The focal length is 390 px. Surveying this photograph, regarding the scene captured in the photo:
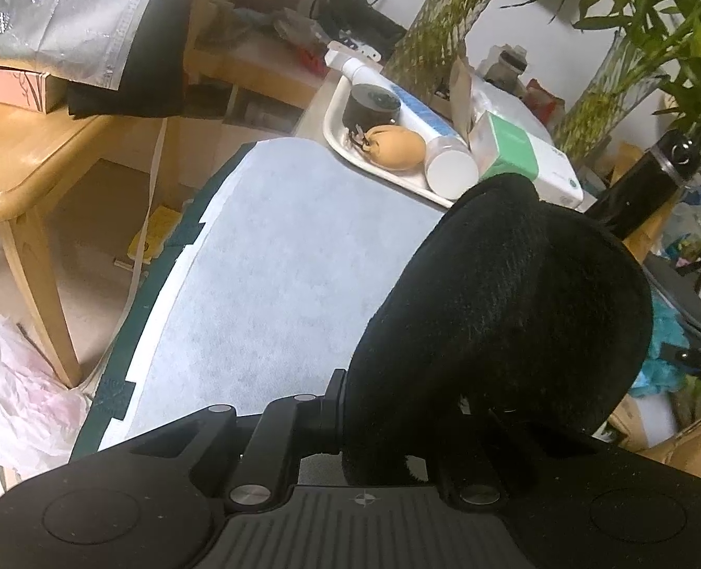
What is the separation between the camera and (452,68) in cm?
44.1

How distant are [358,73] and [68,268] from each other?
68.7cm

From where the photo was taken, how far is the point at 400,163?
0.371 m

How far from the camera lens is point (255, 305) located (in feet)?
0.803

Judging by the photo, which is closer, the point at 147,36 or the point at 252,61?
the point at 147,36

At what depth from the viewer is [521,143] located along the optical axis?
39.0 centimetres

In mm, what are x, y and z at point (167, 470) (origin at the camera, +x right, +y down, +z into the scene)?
(-35, 35, 61)

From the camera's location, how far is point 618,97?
1.298ft

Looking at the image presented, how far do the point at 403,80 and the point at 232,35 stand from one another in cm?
43.3

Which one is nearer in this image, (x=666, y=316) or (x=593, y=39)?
(x=666, y=316)

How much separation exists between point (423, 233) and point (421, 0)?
81.8cm

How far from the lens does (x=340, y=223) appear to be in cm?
31.8

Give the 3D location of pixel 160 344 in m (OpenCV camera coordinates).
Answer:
(-0.112, 0.035, 0.206)

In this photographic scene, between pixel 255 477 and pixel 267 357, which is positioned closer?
pixel 255 477

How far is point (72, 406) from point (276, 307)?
18.95 inches

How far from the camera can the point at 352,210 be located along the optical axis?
1.099ft

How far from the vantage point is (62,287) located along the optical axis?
635 mm

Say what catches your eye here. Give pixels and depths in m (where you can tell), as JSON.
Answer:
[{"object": "light blue table cover", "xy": [283, 276], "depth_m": 0.266}, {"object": "wooden table", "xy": [12, 151]}]
